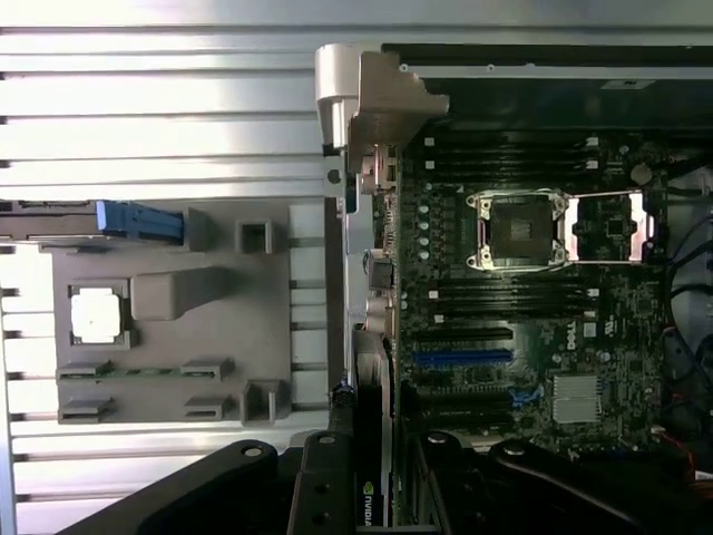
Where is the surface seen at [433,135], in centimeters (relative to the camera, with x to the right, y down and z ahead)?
(7.0, -12.2, 39.0)

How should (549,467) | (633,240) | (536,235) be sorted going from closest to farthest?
(549,467) < (633,240) < (536,235)

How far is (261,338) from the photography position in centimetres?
41.3

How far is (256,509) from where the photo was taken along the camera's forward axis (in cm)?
9.4

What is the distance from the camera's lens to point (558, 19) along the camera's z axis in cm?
41.6

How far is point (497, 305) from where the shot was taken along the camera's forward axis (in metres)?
0.40

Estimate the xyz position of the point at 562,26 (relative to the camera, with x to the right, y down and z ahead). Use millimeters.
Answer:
(198, -236, 416)

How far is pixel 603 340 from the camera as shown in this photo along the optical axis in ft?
1.35

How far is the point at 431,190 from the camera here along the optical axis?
0.40m

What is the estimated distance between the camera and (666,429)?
0.42 m

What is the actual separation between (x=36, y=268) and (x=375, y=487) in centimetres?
41.7

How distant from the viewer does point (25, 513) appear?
16.59 inches

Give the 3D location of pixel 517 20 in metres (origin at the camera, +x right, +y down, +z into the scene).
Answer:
(0.154, -0.240, 0.414)

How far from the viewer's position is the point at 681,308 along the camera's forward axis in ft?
1.40

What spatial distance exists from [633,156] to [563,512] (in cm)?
41.5

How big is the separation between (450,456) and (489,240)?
0.33m

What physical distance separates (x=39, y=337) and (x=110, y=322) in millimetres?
84

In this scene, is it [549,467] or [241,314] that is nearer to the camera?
[549,467]

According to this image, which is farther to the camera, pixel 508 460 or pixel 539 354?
pixel 539 354

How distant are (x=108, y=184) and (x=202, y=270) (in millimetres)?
140

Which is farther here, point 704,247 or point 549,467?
point 704,247

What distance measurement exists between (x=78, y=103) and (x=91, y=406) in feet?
0.91

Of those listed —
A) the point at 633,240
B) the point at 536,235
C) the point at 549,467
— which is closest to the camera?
the point at 549,467
